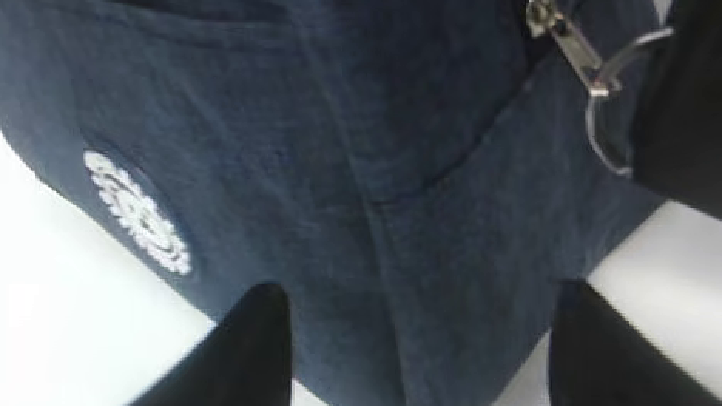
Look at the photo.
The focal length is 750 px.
Input: Tell me the sideways distance I'd have to cover to line up with the small round white logo. Use inches. No need to be exact. Leave out the unit. Positive means right.
Output: -3
Input: How far ahead of your fingertips is the small round white logo, counting only the way the gripper faces in inches? No need to be exact. Leave out the unit.
Output: 3
